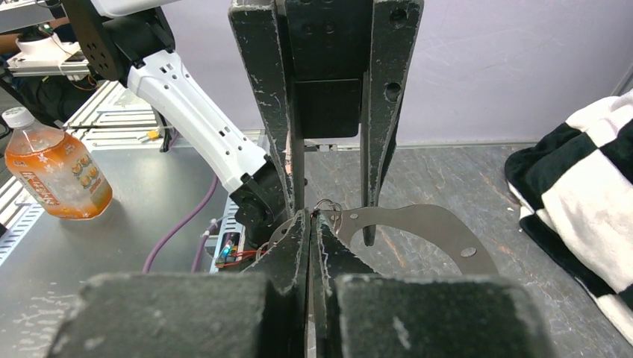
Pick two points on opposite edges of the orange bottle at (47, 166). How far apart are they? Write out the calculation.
Real size ≈ 10.8 cm
Edge pixels: (25, 187), (78, 139)
Size in the image = √((78 − 25)² + (187 − 139)²) = 72 px
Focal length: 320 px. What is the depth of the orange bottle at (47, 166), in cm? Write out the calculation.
Distance from the camera = focal length × real size / size in the image = 320 × 10.8 / 72 = 48.0 cm
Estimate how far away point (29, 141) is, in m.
0.464
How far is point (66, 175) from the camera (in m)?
0.495
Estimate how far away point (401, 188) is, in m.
0.614
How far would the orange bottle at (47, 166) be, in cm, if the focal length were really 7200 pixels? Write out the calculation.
Distance from the camera = focal length × real size / size in the image = 7200 × 10.8 / 72 = 1080.0 cm
